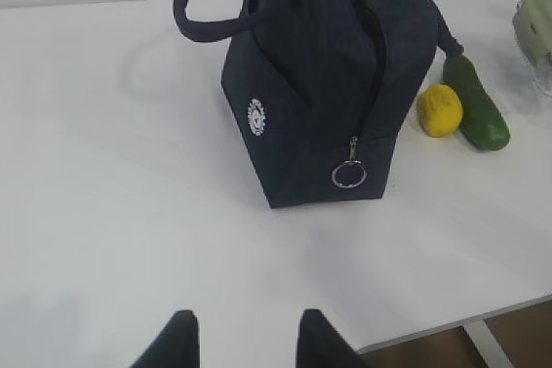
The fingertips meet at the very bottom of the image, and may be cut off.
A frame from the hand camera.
* **gripper nearer the lemon near (x=440, y=109) vs the small round white logo near (x=256, y=109):** the small round white logo
